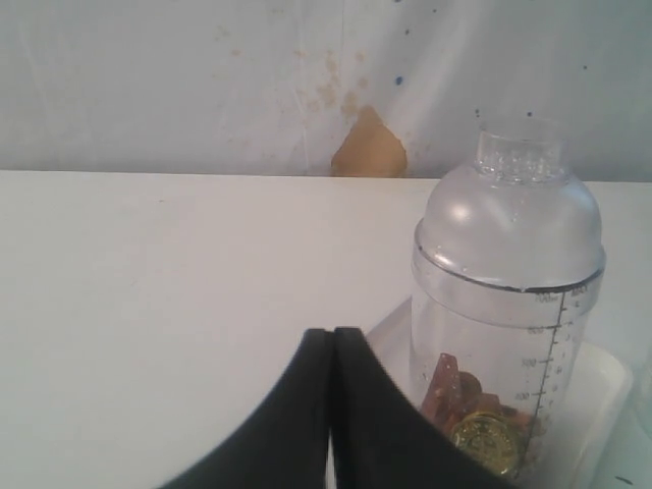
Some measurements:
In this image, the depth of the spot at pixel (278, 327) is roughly 43 cm.
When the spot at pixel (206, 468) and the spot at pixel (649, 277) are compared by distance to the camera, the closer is the spot at pixel (206, 468).
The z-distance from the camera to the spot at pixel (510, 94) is 68 cm.
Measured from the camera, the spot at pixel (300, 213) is 63 cm away.
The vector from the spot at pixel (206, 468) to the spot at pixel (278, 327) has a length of 38 cm.
